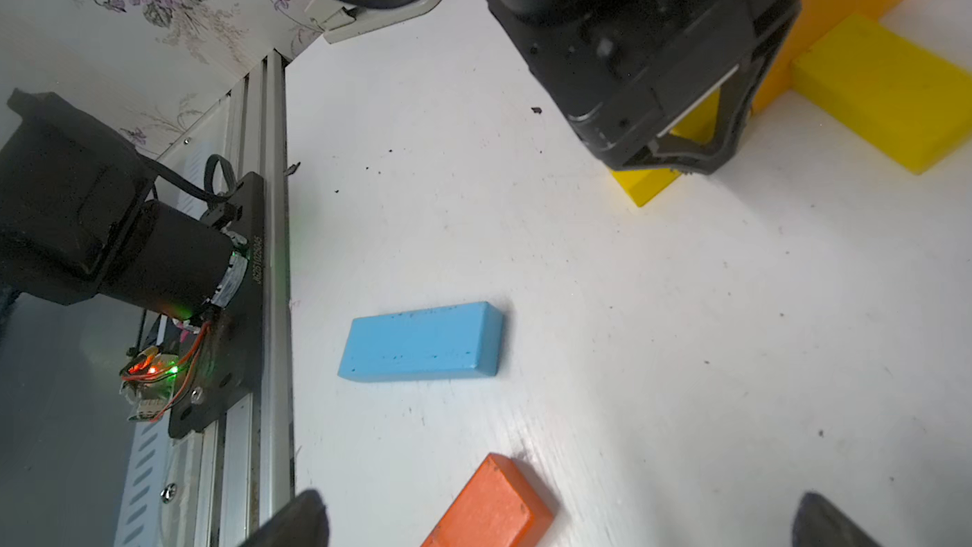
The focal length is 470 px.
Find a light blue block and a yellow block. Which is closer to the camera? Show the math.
Light blue block: pixel (441, 342), depth ≈ 20.9 cm
Yellow block: pixel (903, 96), depth ≈ 15.9 cm
Comparison: 15.9 < 20.9
Closer to the camera: yellow block
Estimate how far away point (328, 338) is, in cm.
26.9
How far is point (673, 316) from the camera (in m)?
0.177
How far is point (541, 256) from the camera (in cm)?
22.1
